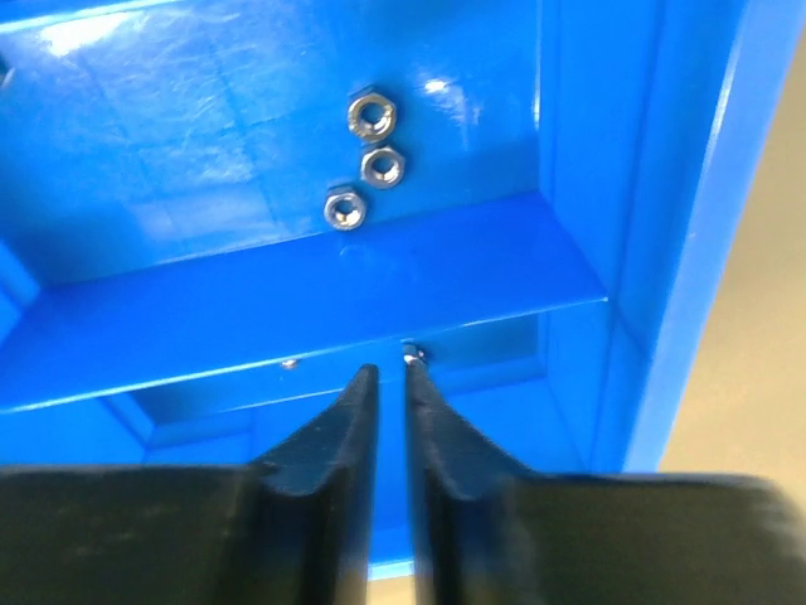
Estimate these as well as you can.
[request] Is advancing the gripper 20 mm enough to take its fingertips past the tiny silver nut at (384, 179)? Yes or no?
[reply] no
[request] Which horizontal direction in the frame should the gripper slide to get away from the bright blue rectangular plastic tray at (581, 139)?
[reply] left
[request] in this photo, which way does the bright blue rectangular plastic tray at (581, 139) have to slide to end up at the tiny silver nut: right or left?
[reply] left
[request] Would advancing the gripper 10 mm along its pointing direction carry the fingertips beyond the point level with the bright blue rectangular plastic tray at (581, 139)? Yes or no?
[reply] no
